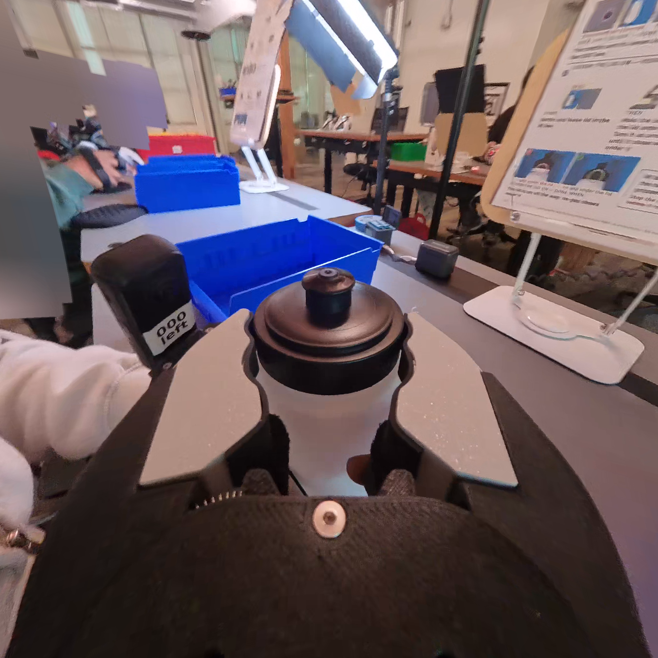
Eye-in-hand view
**Question:** Please tell me the depth of pixel x=167, y=49 as seen from the camera. Measure in metres.
**Answer:** roughly 4.95 m

**Question:** depth of pixel x=423, y=333
Measure in metres.
**Answer:** roughly 0.11 m

**Question:** Tell me the distance from the viewpoint to pixel x=59, y=586. Measure in metres.
**Answer:** roughly 0.04 m

**Question:** Which of pixel x=389, y=180 and pixel x=162, y=36 is at the front, depth-wise?
**Answer:** pixel x=389, y=180

**Question:** am i right that pixel x=547, y=255 is further from camera than pixel x=457, y=305
Reply YES or NO.
**Answer:** YES

**Question:** how far pixel x=457, y=305 from pixel x=423, y=333
Measure in metres.
**Answer:** roughly 0.45 m

